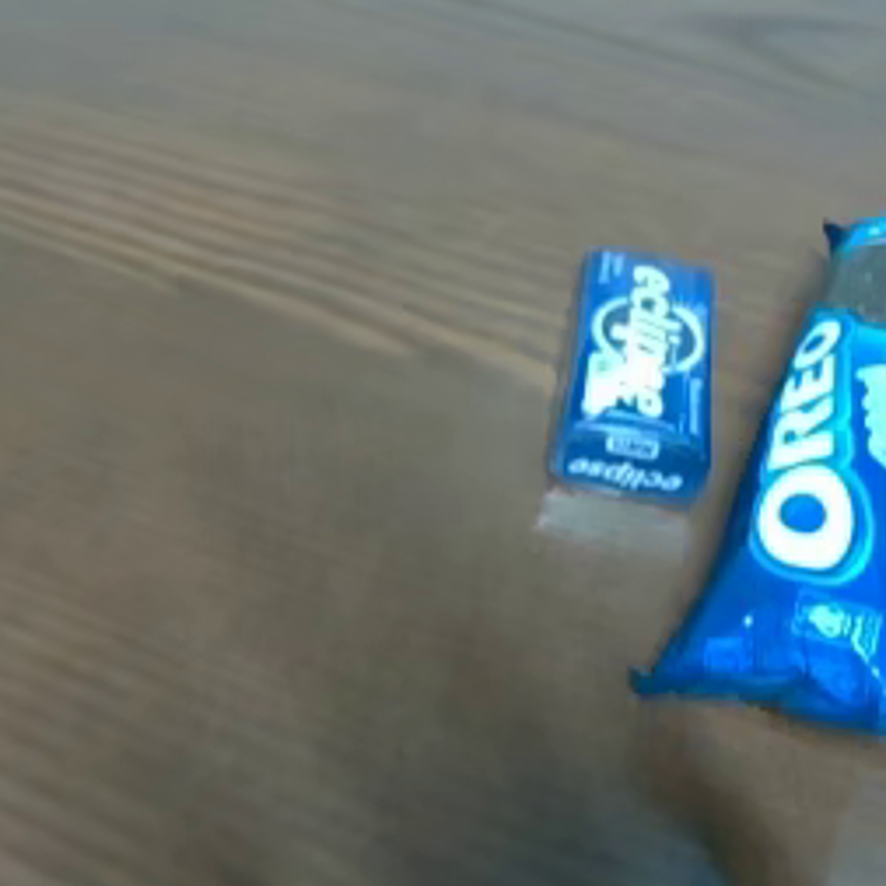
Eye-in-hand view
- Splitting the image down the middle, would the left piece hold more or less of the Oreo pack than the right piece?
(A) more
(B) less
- B
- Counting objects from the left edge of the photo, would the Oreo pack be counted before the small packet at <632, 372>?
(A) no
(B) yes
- A
